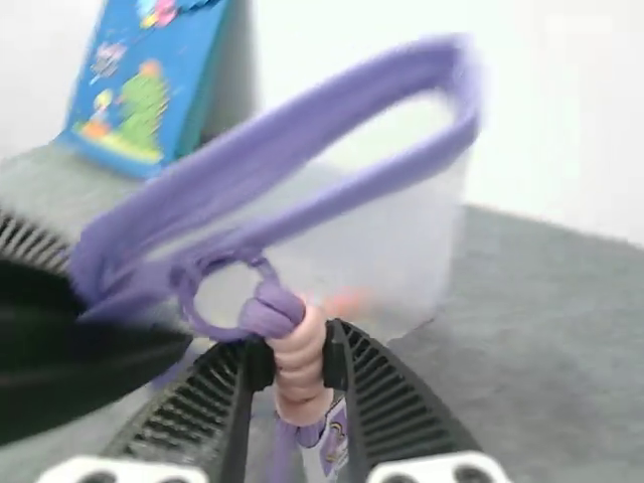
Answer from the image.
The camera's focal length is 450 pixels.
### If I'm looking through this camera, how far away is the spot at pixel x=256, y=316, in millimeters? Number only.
115

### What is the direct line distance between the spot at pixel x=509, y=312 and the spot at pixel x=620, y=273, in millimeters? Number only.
118

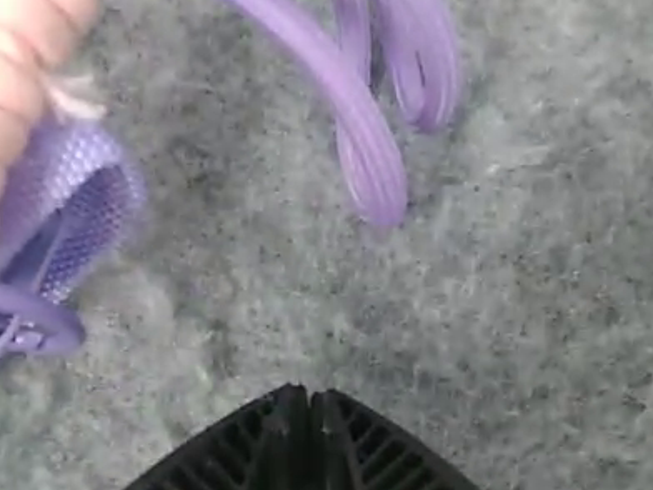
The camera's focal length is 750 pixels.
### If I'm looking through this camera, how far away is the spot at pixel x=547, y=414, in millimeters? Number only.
133

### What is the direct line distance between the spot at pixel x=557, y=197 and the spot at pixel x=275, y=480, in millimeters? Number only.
73

